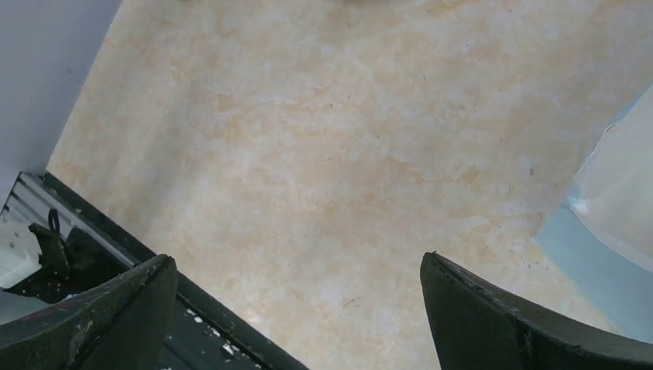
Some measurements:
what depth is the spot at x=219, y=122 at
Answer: It's about 59.0cm away.
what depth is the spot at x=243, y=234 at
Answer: It's about 53.7cm away.
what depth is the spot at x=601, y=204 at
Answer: It's about 16.3cm away.
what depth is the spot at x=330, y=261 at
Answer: It's about 48.3cm away.
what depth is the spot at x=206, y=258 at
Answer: It's about 55.3cm away.
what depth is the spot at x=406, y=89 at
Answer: It's about 49.1cm away.
